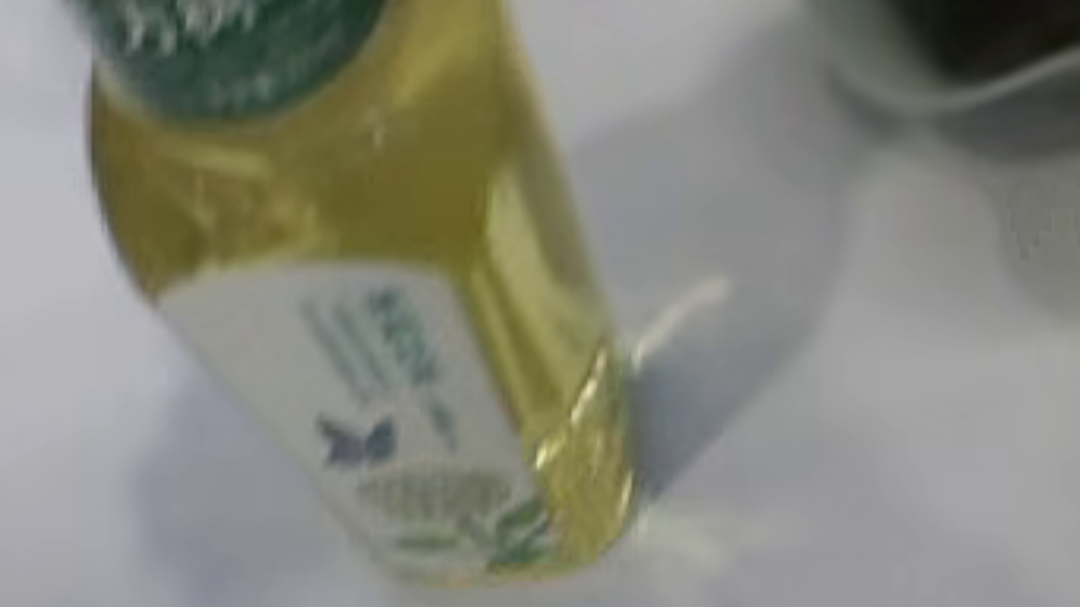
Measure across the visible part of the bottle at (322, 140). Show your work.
Real size ≈ 6.3 cm
Edges: (108, 233), (520, 55)
Apparent size = √((520 - 108)² + (233 - 55)²) = 449 px
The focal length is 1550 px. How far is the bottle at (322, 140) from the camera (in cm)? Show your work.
Depth = focal length · real size / apparent size = 1550 · 6.3 / 449 = 21.7 cm
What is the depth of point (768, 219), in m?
0.349
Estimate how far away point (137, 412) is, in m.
0.363
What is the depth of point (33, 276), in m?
0.385
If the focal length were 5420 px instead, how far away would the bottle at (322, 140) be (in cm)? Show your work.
Depth = focal length · real size / apparent size = 5420 · 6.3 / 449 = 76.0 cm
